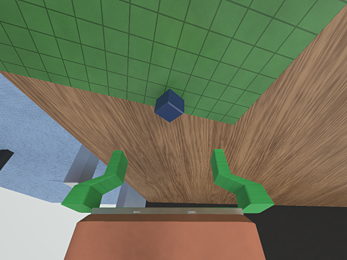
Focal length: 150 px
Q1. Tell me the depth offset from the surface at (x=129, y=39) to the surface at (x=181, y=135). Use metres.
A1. About 0.111 meters.

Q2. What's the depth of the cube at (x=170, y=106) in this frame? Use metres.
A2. About 0.162 meters.

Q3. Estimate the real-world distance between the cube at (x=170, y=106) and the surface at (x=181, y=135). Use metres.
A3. About 0.092 meters.

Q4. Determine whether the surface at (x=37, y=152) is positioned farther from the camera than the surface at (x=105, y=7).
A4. Yes.

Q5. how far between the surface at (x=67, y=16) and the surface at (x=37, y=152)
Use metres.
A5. About 2.553 meters.

